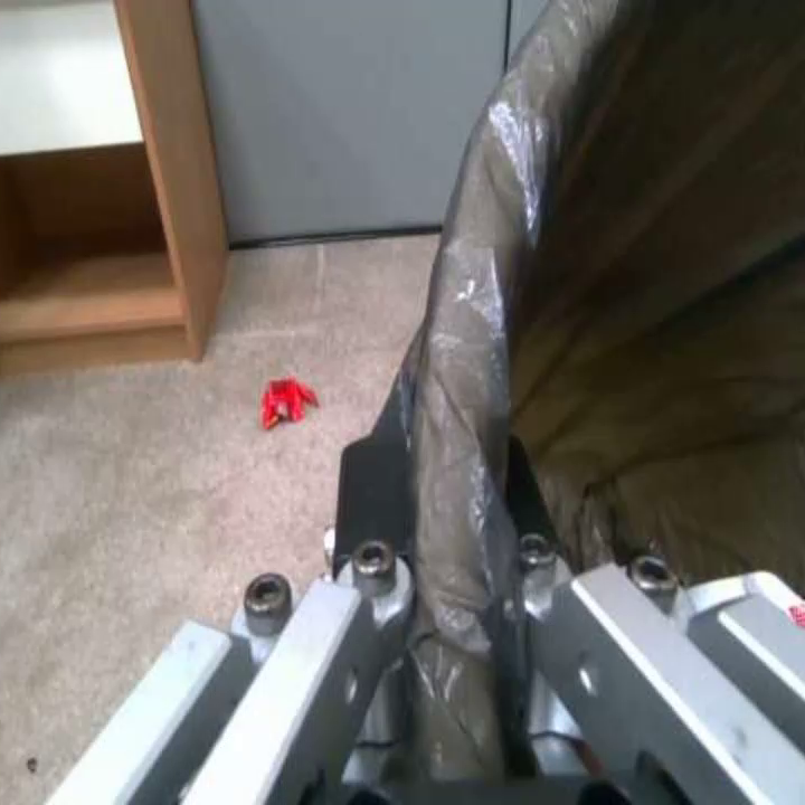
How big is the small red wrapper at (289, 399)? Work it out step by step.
Physical size ≈ 8.5 cm
Endpoints: (260, 407), (314, 393)
Size in the image = √((314 − 260)² + (407 − 393)²) = 56 px
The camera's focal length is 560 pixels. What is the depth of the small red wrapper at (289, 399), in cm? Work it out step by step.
Depth = focal length × physical size ÷ size in the image = 560 × 8.5 ÷ 56 = 85.0 cm
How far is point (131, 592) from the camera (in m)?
0.651
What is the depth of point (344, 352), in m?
0.945
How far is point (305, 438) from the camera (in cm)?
81.1
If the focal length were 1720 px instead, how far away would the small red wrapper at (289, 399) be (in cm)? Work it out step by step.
Depth = focal length × physical size ÷ size in the image = 1720 × 8.5 ÷ 56 = 261.1 cm
